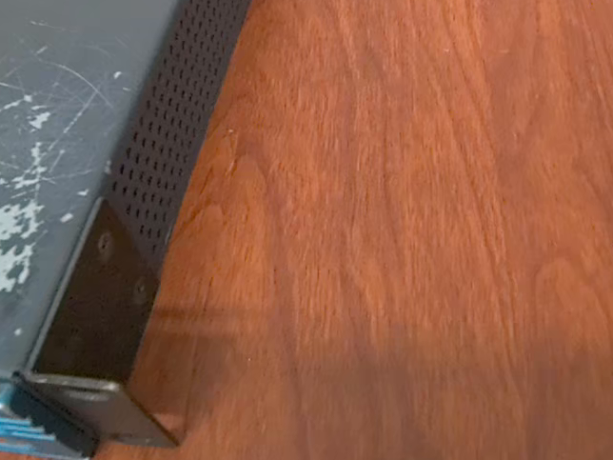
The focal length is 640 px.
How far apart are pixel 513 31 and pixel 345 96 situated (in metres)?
0.069

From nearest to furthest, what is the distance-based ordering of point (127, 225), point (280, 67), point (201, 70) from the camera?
1. point (127, 225)
2. point (201, 70)
3. point (280, 67)

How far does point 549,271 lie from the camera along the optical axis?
179 mm

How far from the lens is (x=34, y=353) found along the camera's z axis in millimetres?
142

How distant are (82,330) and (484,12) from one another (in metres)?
0.174

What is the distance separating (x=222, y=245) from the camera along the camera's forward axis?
7.79 inches

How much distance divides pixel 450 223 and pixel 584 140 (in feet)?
0.177

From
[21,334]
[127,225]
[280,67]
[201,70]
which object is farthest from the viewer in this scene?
[280,67]

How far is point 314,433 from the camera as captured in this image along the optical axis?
168 mm

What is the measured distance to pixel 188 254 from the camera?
0.649ft

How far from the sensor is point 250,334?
183 mm

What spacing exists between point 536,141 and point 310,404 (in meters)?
0.105

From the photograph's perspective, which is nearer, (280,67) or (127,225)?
(127,225)

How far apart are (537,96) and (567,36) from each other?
31 mm

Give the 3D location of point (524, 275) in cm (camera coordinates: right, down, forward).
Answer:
(6.3, 1.2, 18.0)

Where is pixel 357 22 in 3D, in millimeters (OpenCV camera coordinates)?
(20, -75, 239)

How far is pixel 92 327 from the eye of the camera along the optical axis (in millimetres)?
161

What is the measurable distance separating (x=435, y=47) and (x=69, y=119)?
0.420 feet

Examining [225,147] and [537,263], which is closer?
[537,263]

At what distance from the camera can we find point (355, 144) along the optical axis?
0.211 meters

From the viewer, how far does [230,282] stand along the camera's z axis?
192 millimetres

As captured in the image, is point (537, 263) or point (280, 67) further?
point (280, 67)

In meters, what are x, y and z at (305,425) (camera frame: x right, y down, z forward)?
(0.001, 0.045, 0.170)
